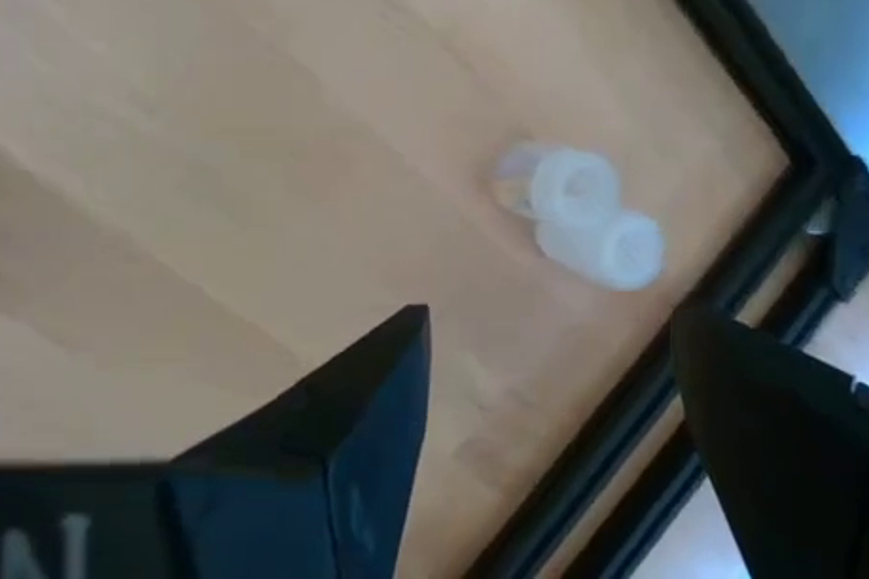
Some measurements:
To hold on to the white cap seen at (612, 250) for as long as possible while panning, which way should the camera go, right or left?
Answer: Right
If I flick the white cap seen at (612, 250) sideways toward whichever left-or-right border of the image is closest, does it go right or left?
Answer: Right
